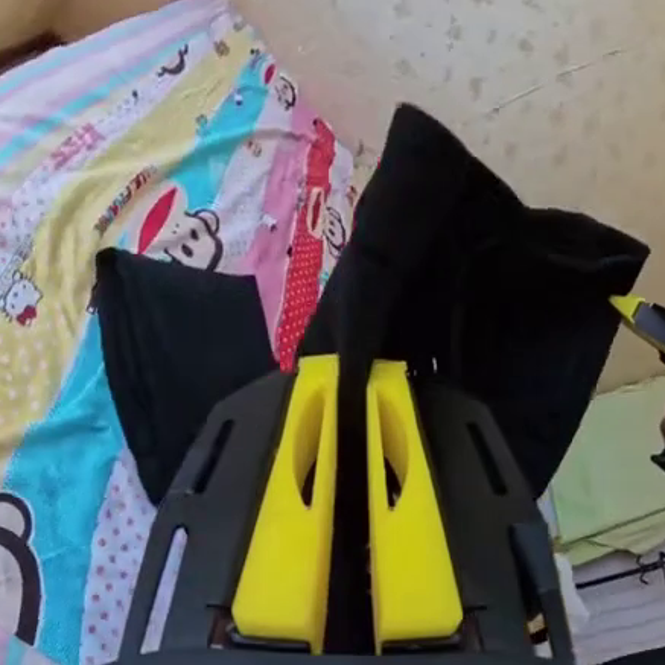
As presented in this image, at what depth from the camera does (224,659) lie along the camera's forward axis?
47 millimetres

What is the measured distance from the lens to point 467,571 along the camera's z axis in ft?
0.211

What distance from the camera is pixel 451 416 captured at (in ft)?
0.317

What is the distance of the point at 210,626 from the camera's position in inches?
2.25

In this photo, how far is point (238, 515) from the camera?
0.076 meters

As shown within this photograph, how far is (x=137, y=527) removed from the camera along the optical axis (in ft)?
1.241

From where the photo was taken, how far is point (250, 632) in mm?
58
